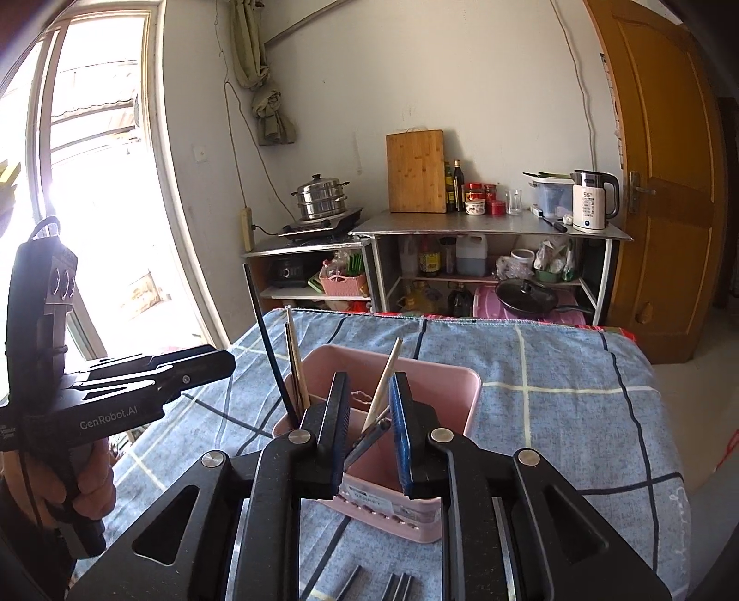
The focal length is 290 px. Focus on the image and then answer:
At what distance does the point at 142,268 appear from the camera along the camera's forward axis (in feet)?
9.614

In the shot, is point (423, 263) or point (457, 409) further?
point (423, 263)

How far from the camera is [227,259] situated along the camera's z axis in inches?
51.79

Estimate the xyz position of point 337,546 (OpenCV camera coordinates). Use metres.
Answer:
(-0.027, 0.218, 0.195)

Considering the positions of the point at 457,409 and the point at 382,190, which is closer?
the point at 457,409

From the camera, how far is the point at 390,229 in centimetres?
111.9

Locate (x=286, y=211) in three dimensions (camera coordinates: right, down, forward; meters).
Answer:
(-0.507, -0.617, 1.661)

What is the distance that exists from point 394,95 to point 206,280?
4.435ft

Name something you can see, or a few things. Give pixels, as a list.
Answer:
- dark chopstick [369, 437]

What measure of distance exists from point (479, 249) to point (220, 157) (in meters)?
1.388

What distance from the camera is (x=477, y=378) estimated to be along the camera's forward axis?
18.4 centimetres

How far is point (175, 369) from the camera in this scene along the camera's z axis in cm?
13.2

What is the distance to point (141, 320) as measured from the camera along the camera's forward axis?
2.765 meters

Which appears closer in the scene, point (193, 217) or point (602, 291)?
point (602, 291)

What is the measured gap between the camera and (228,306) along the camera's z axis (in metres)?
1.358

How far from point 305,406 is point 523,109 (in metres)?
1.538

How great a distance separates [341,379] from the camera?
0.366 ft

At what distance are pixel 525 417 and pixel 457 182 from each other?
1.262m
